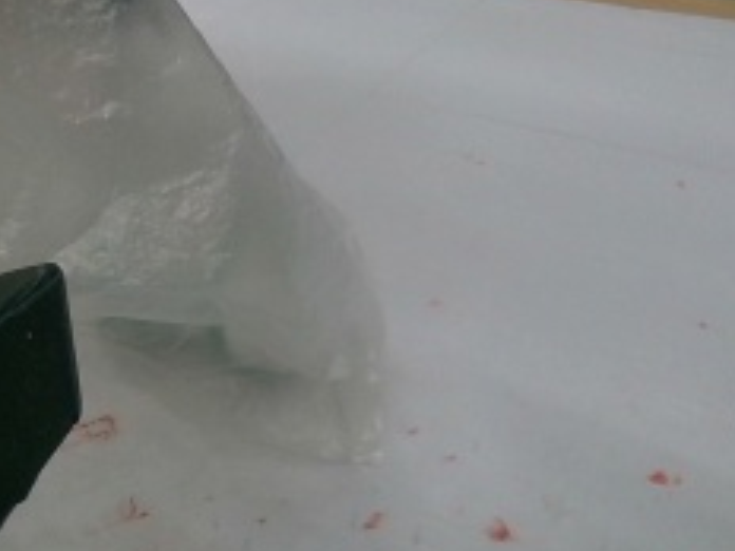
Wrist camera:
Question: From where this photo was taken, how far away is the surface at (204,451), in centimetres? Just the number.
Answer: 16.3

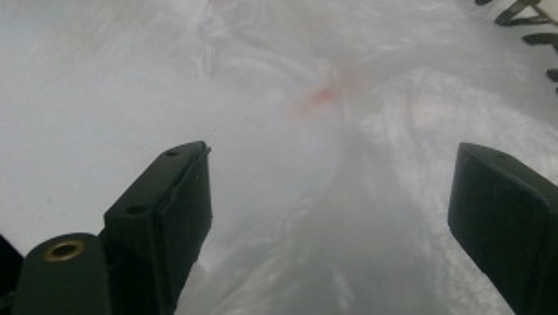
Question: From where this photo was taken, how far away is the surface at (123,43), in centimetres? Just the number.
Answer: 19.9

